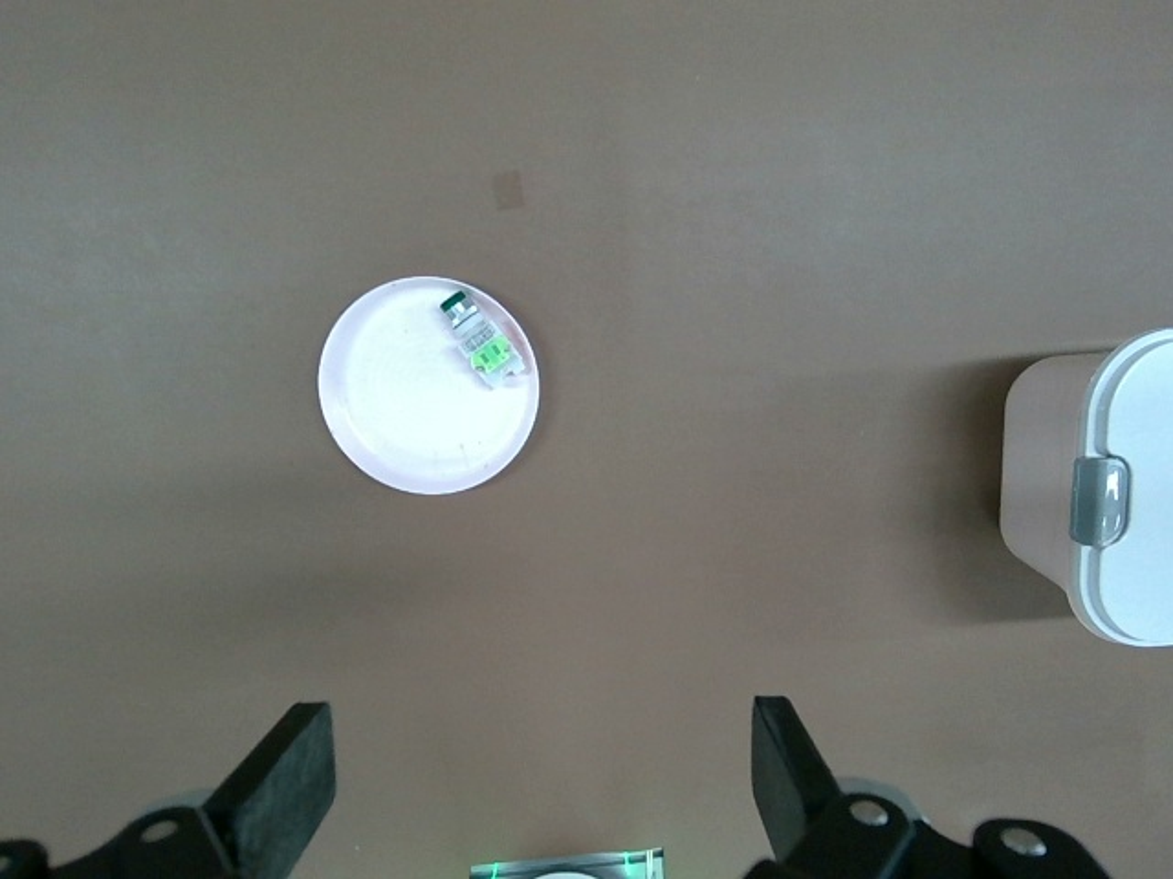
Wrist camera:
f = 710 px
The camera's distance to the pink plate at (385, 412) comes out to 61.7 cm.
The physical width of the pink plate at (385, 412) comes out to 18.7 cm.
